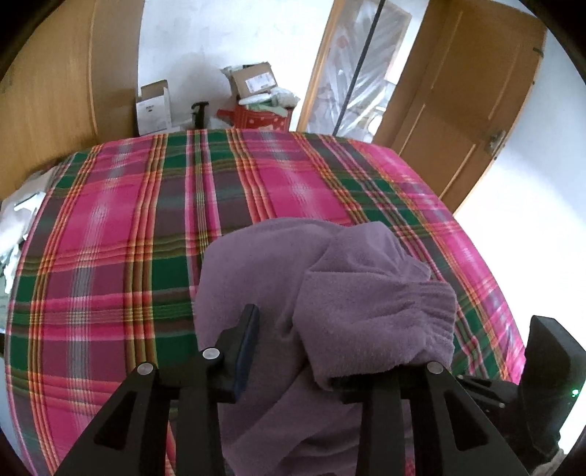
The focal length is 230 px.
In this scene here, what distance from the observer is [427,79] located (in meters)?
1.028

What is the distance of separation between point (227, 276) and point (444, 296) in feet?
0.377

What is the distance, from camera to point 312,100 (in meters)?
1.152

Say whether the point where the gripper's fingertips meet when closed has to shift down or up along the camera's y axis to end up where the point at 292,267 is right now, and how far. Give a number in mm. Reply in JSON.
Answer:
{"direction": "up", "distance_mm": 27}

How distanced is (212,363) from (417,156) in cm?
172.7

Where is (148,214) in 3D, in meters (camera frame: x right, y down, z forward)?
(-0.167, -0.044, 0.224)

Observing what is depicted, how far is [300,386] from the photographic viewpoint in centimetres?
8.5

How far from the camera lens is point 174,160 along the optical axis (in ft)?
0.974

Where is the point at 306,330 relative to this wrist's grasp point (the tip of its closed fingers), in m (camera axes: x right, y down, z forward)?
(0.006, -0.003, -0.043)

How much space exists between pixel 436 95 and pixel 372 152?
1263mm

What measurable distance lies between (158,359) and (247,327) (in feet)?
0.376

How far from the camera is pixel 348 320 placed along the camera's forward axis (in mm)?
84

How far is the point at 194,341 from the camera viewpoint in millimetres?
160

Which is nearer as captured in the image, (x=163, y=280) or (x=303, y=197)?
(x=163, y=280)

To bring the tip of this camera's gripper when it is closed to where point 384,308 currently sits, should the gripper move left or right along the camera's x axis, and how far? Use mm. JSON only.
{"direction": "right", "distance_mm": 39}

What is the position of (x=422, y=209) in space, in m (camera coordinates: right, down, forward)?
(0.245, -0.078, 0.368)

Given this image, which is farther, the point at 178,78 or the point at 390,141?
the point at 390,141

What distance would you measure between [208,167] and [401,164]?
17.27 inches

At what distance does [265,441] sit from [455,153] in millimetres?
1542

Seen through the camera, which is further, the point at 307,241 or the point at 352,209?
the point at 352,209

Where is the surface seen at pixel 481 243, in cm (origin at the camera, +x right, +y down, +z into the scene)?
(131.7, -5.3, 116.4)

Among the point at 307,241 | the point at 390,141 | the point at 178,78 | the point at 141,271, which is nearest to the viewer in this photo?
the point at 307,241

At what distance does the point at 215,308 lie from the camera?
117mm

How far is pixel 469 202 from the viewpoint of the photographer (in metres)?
1.026

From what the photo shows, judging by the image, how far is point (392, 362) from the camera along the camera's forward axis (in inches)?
2.52

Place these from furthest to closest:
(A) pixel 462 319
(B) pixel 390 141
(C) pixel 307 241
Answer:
(B) pixel 390 141 → (A) pixel 462 319 → (C) pixel 307 241

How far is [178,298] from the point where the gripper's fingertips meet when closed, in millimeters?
110
